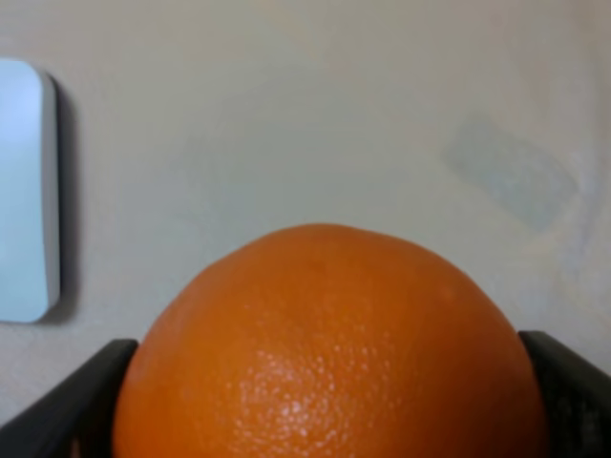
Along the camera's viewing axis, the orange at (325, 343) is 0.08 m out.
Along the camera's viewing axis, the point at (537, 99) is 0.29 m out.
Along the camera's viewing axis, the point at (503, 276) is 0.31 m out.
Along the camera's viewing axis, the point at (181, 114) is 0.30 m out.
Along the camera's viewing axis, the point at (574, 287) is 0.30 m out.
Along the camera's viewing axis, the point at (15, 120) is 0.29 m out.
